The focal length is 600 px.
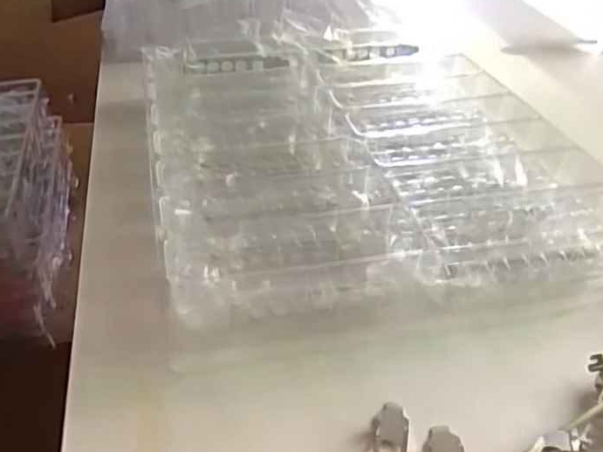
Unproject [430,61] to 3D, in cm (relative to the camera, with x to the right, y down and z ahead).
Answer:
(14.0, -17.9, 67.1)

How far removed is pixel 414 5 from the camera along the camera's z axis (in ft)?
2.857

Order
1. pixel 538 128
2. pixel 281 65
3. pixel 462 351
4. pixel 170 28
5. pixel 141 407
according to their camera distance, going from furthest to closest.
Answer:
pixel 170 28
pixel 281 65
pixel 538 128
pixel 462 351
pixel 141 407

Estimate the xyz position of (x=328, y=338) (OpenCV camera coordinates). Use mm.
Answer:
(18, 77, 410)

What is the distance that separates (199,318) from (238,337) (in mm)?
30

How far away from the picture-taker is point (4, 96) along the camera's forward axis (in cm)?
86.7

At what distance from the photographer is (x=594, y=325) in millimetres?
429

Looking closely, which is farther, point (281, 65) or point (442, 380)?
point (281, 65)

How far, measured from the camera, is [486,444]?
1.160 feet

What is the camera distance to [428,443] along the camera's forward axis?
0.346 meters

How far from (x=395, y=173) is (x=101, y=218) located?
0.858 ft

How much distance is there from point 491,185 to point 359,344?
0.617 feet

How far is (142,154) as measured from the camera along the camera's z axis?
0.585 meters

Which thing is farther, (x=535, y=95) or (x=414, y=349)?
(x=535, y=95)

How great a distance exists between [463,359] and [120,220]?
12.14 inches

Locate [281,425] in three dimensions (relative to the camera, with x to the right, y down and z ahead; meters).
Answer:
(-0.012, 0.120, 0.356)

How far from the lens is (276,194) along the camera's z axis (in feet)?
1.603

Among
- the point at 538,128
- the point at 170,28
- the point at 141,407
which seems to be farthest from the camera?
the point at 170,28

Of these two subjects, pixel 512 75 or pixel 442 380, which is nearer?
pixel 442 380

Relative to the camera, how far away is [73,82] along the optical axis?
1.434m

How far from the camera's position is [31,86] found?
35.25 inches

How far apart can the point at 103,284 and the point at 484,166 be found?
328 mm

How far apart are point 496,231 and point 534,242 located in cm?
3.4
